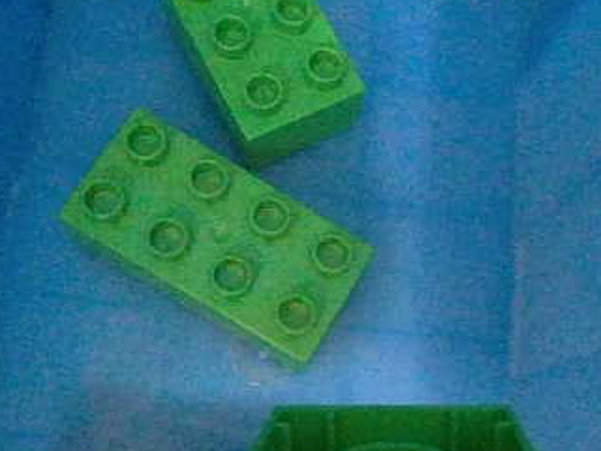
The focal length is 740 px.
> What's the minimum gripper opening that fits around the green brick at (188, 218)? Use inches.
roughly 1.3 in
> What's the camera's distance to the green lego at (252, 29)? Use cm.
Depth: 17.5 cm.
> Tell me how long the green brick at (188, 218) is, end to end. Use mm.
Maybe 63 mm.
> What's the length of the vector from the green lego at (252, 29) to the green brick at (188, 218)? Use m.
Roughly 0.049 m in a straight line.
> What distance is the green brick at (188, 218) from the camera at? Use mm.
Roughly 166 mm.
